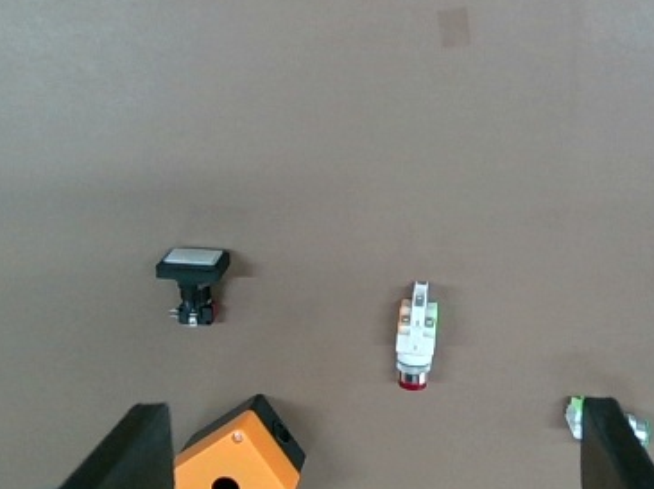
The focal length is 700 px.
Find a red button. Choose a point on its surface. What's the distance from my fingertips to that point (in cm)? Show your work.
Where the fingertips would meet: at (381, 417), depth ≈ 16.4 cm
Red button: at (414, 335), depth ≈ 54.1 cm
Ahead = object depth − fingertip depth = 54.1 − 16.4 = 37.7 cm
Right of the fingertips ≈ 0.2 cm
Down from the fingertips ≈ 7.9 cm
Distance = √(ahead² + right² + down²) = √(37.7² + 0.2² + 7.9²) = 38.5 cm
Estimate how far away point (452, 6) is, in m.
0.548
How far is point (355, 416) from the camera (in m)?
0.586
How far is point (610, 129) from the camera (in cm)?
55.7
